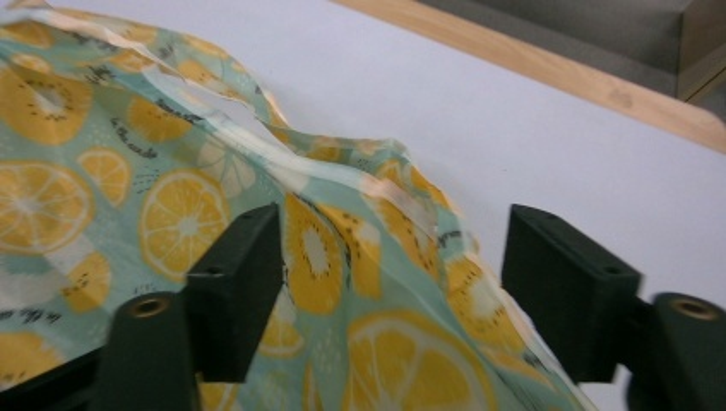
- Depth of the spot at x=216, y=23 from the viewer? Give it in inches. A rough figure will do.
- Approximately 14 in
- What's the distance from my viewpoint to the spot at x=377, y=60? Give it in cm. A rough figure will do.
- Approximately 34 cm
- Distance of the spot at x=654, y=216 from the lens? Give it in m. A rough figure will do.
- Approximately 0.28 m
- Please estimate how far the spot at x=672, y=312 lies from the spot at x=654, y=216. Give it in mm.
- Approximately 273 mm
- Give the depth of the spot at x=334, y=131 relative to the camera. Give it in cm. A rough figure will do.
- Approximately 29 cm
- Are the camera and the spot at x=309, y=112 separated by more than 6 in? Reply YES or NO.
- YES
